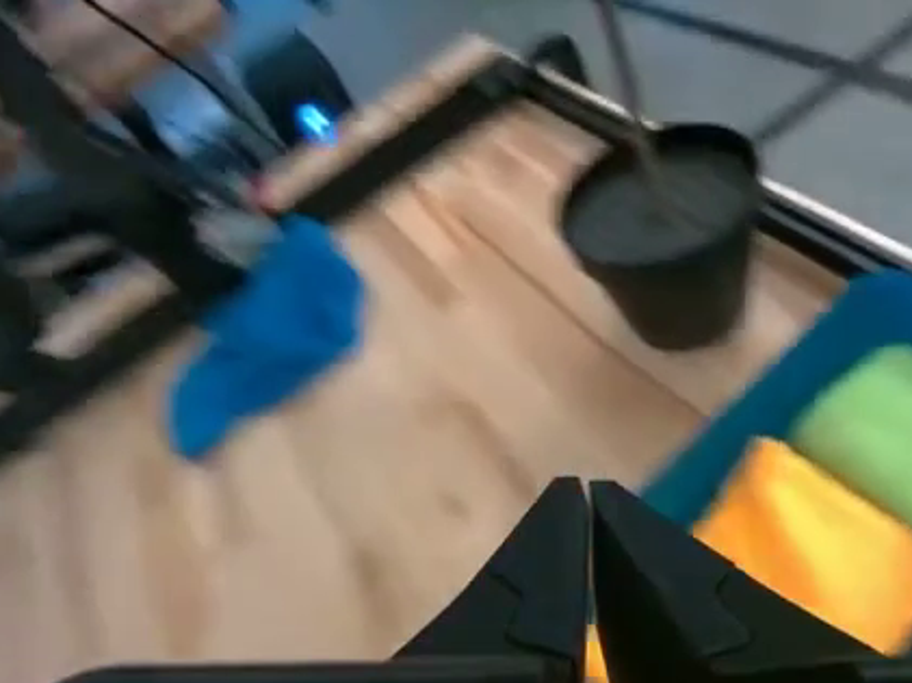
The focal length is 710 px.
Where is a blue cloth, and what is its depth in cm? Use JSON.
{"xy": [284, 326], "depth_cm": 58.4}
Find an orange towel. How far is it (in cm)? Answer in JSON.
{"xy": [800, 532], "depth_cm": 31.0}
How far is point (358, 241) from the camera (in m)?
0.664
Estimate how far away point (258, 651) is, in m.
0.428
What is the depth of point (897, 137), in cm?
168.6
